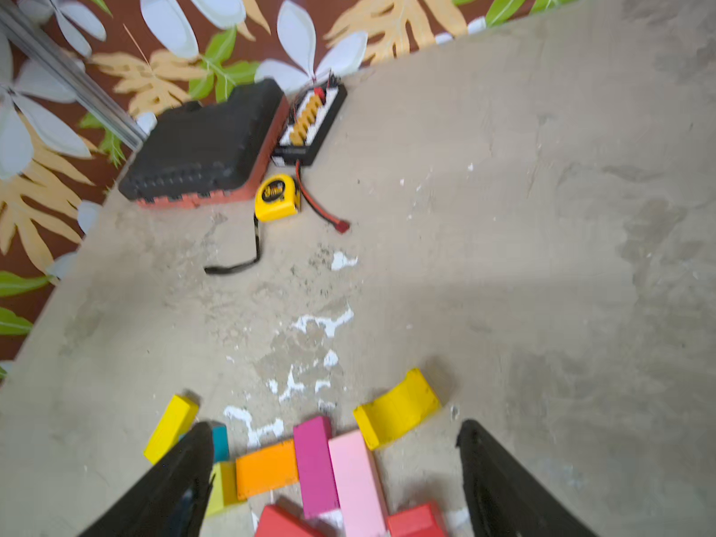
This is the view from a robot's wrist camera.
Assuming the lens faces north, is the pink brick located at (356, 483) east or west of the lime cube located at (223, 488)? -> East.
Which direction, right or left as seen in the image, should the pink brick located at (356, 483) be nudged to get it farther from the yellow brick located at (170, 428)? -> Right.
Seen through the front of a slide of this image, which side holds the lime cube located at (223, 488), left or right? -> Left.
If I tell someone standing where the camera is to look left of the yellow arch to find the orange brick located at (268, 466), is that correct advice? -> Yes.
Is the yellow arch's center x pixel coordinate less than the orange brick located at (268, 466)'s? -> No.
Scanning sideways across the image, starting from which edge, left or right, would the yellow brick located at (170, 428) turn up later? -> Right.
